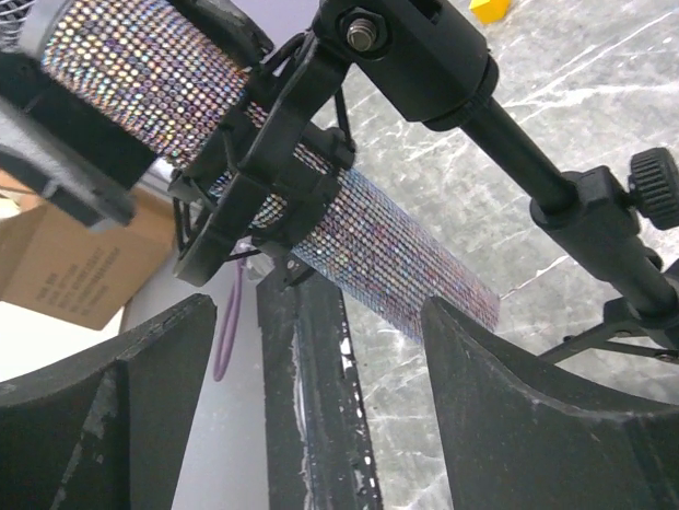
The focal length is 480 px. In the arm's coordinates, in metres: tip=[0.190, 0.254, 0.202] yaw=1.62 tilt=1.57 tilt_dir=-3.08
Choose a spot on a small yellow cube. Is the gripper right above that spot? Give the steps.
Small yellow cube: pixel (487, 9)
Where the gripper would land: (585, 441)
Error right in the image ≈ 0.047 m (measured in the arm's xy plane; from this camera angle, the point appears left of the landing spot)
Error up in the image ≈ 0.394 m
Image right, in the arm's axes = (cos(yaw), sin(yaw)) = (cos(1.62), sin(1.62)) = (-0.049, 0.999)
Image up, in the arm's axes = (-sin(yaw), cos(yaw)) = (-0.999, -0.049)
Move = error right × image right + error up × image up = 0.047 × (-0.049, 0.999) + 0.394 × (-0.999, -0.049) = (-0.396, 0.028) m
Goal = tip + move = (0.190, 0.254) + (-0.396, 0.028) = (-0.206, 0.282) m
Length of the move = √((-0.396)² + 0.028²) = 0.397 m
Lined up (within 0.02 m)? 0.397 ≥ 0.02, so no
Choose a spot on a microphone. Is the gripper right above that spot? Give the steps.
Microphone: pixel (114, 42)
Where the gripper would land: (585, 441)
Error right in the image ≈ 0.000 m
Error up in the image ≈ 0.056 m
Image right, in the arm's axes = (cos(yaw), sin(yaw)) = (cos(1.62), sin(1.62)) = (-0.049, 0.999)
Image up, in the arm's axes = (-sin(yaw), cos(yaw)) = (-0.999, -0.049)
Move = error right × image right + error up × image up = 0.000 × (-0.049, 0.999) + 0.056 × (-0.999, -0.049) = (-0.056, -0.003) m
Goal = tip + move = (0.190, 0.254) + (-0.056, -0.003) = (0.134, 0.251) m
Length of the move = √((-0.056)² + (-0.003)²) = 0.056 m
Lined up (within 0.02 m)? 0.056 ≥ 0.02, so no
